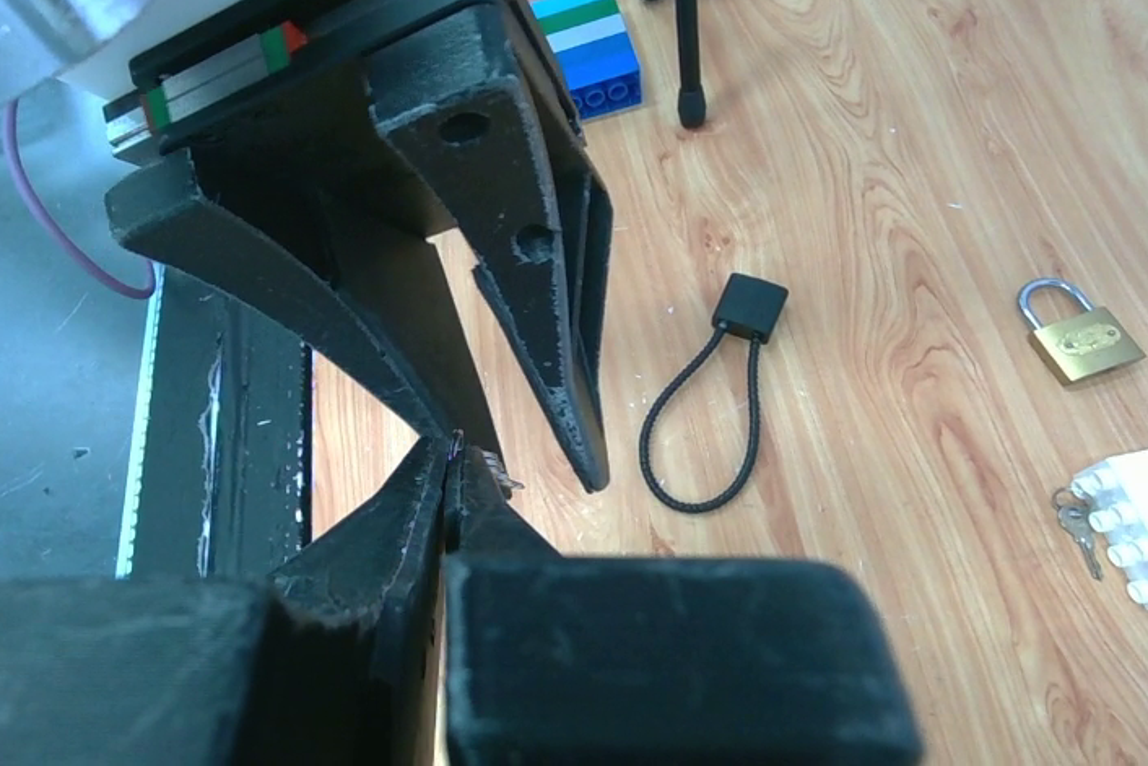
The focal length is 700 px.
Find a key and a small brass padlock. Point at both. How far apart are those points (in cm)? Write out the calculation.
Key: pixel (1075, 526), depth: about 32.8 cm
Small brass padlock: pixel (1080, 343), depth: about 34.9 cm
Offset in the image plane: about 9.0 cm
Depth offset = 34.9 - 32.8 = 2.1 cm
Distance = sqrt(offset in the image plane^2 + depth offset^2) = sqrt(9.0^2 + 2.1^2) = 9.2 cm
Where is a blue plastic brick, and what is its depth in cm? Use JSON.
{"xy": [602, 70], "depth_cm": 47.3}
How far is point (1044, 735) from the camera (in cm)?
30.2
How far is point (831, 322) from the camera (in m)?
0.398
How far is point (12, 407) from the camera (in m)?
0.523
